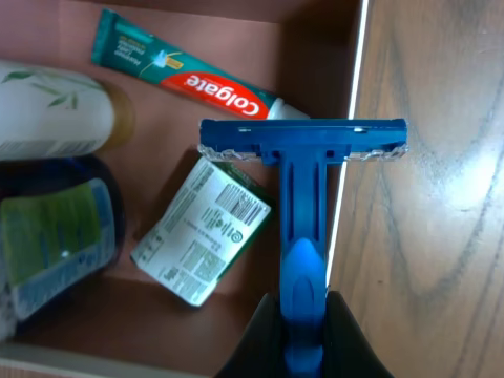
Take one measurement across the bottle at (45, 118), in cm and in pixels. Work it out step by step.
Physical span ≈ 4.2 cm
Edges: (45, 67), (45, 156)
Span in pixels = 156 - 67 = 89 px
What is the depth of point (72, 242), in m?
0.185
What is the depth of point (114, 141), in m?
0.214
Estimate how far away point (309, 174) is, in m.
0.075
